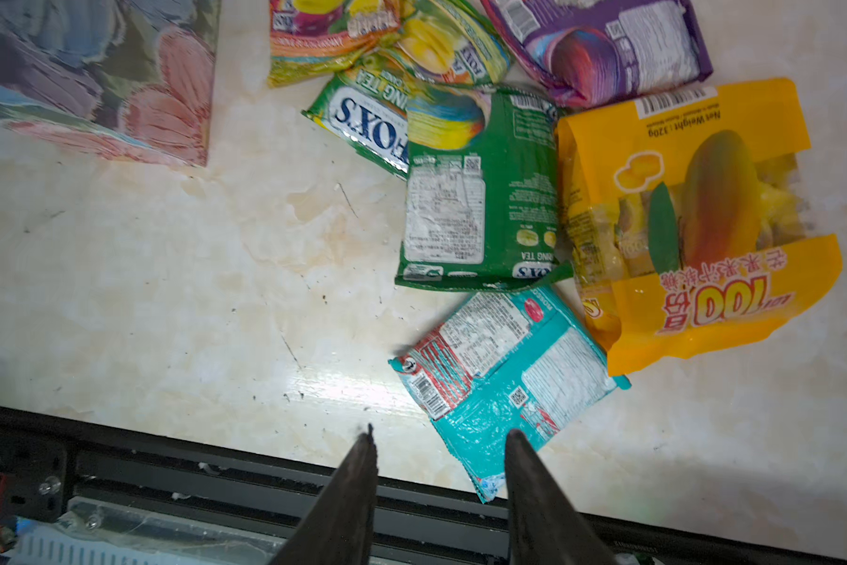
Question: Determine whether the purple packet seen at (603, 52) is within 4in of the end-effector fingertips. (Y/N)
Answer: N.

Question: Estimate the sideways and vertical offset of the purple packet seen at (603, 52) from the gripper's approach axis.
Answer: Right 4.7in; up 4.5in.

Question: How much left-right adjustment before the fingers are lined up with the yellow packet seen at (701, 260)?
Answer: Right 6.6in.

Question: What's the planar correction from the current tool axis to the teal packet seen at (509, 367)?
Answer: Right 2.2in; down 3.3in.

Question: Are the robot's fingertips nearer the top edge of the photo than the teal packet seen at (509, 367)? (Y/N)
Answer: N.

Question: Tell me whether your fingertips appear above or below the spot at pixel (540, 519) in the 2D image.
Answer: Above.

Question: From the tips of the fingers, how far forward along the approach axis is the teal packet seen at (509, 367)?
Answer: 4.8in.

